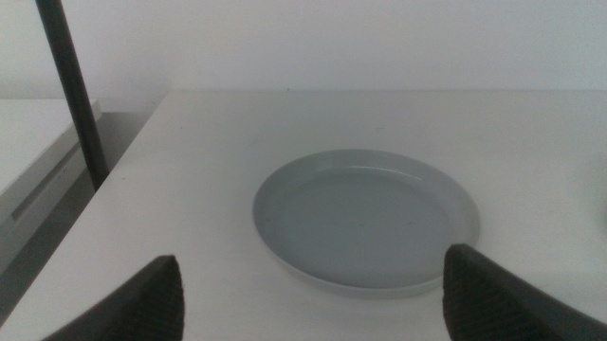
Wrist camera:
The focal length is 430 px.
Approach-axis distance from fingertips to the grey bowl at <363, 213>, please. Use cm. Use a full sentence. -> Along the tool axis, the grey bowl at <363, 213> sits beyond the tool tip by 24.7 cm.
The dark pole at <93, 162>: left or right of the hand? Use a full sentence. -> With respect to the fingers, the dark pole at <93, 162> is located on the left.
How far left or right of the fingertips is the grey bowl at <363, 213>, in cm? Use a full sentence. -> The left-right offset of the grey bowl at <363, 213> with respect to the end effector is 5.1 cm to the right.
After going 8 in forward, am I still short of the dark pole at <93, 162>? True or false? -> true
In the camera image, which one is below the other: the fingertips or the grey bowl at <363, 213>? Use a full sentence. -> In the camera image, the fingertips are below the grey bowl at <363, 213>.
